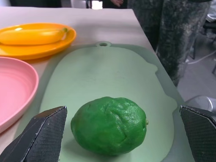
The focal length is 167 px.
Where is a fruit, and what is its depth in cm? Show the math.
Position in the image: (109, 125)
Endpoints: (74, 137), (146, 115)
Apparent size = √((146 − 74)² + (137 − 115)²) = 75 px
Actual size ≈ 6.6 cm
Depth = focal length × actual size / apparent size = 167 × 6.6 / 75 = 14.7 cm
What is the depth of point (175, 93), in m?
0.24
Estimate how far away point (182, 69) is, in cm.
86.9
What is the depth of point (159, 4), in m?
0.72
